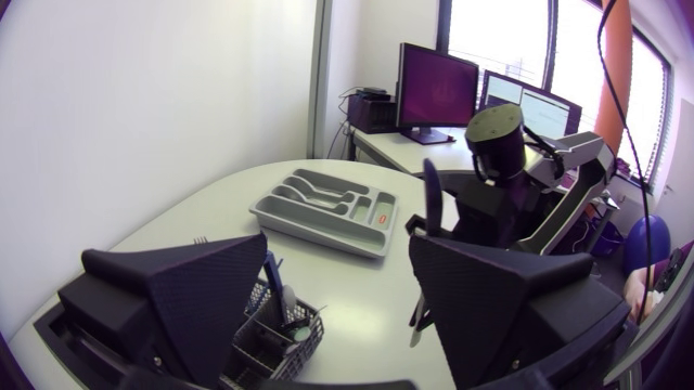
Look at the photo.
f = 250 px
What's the 3D distance the spot at (190, 57) to the spot at (177, 194)? Spell it out.
=> forty-four centimetres
Now determine: the spot at (177, 194) or the spot at (350, 298), which is farther from the camera?
=> the spot at (177, 194)
Is the spot at (167, 336) or the spot at (184, 152) the nearer one?
=> the spot at (167, 336)
Checking: how far is the spot at (149, 155) from the spot at (167, 336)? Spell it out.
=> seventy-two centimetres
